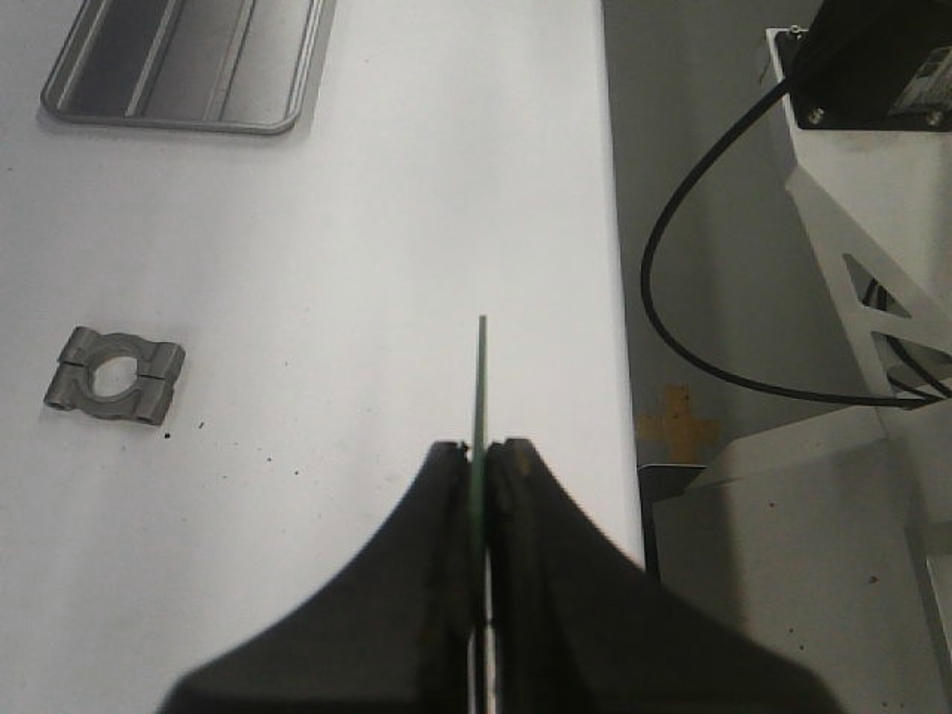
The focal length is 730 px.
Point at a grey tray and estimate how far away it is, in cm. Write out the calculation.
Location: (210, 66)
Edges: (55, 66), (310, 66)
Apparent size = 310 - 55 = 255 px
Physical size ≈ 14.6 cm
Depth = focal length · physical size / apparent size = 730 · 14.6 / 255 = 41.8 cm
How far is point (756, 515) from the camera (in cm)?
70.9
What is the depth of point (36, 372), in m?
0.35
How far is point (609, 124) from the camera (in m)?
0.44
